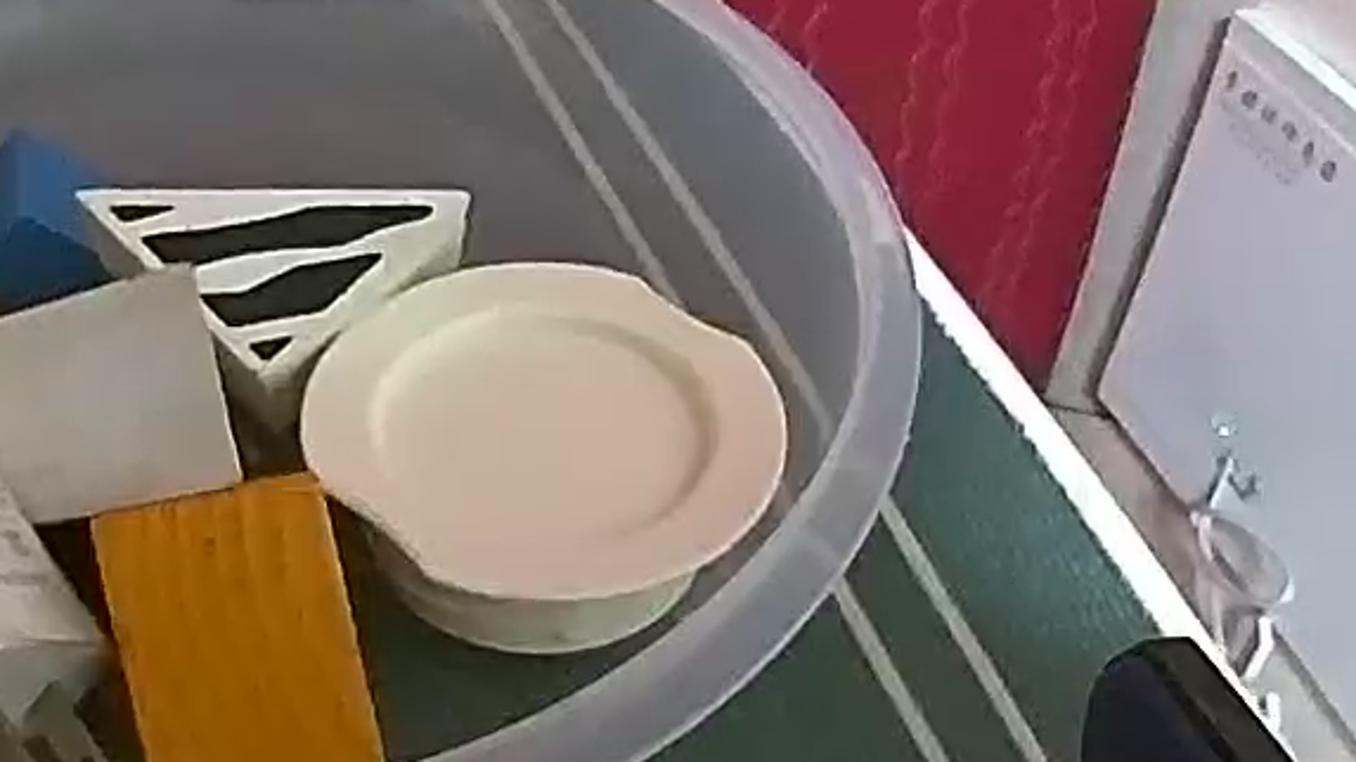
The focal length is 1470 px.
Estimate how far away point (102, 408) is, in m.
0.188
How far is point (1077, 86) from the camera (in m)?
0.865
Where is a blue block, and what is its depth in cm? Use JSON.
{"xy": [27, 214], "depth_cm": 23.3}
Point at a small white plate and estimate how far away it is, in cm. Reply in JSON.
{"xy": [547, 427], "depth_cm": 20.2}
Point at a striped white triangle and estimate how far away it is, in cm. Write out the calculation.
Location: (299, 249)
Opposite edges: (272, 424), (274, 188)
Size in pixels = sqrt((274 - 272)**2 + (424 - 188)**2) = 236 px
Real size ~ 3.4 cm
Distance from the camera = focal length * real size / size in pixels = 1470 * 3.4 / 236 = 21.2 cm
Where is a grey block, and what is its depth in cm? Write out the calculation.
Location: (74, 391)
Opposite edges: (41, 306), (89, 519)
Size in pixels = sqrt((89 - 41)**2 + (519 - 306)**2) = 218 px
Real size ~ 2.9 cm
Distance from the camera = focal length * real size / size in pixels = 1470 * 2.9 / 218 = 19.6 cm
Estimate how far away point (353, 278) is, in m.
0.208
